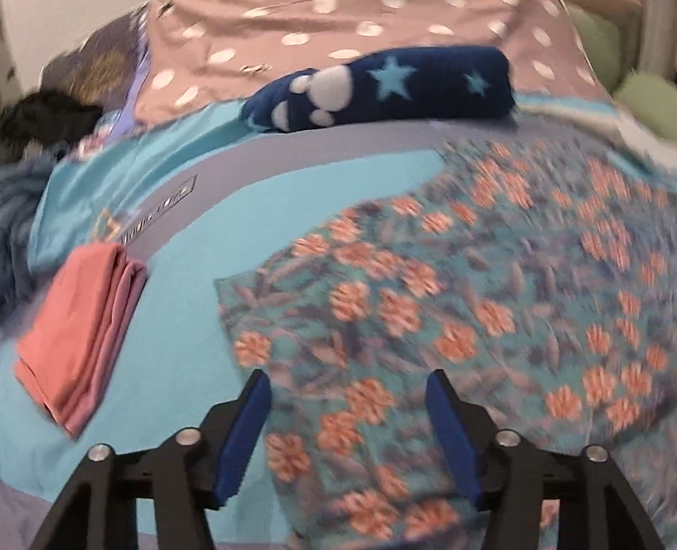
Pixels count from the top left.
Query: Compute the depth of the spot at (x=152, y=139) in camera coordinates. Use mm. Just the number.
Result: 517
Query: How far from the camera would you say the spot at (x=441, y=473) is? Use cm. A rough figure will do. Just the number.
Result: 10
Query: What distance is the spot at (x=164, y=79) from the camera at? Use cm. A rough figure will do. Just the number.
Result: 70
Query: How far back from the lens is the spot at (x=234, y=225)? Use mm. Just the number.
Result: 241
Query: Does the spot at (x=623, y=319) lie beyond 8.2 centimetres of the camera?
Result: Yes.
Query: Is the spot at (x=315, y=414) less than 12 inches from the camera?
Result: Yes.
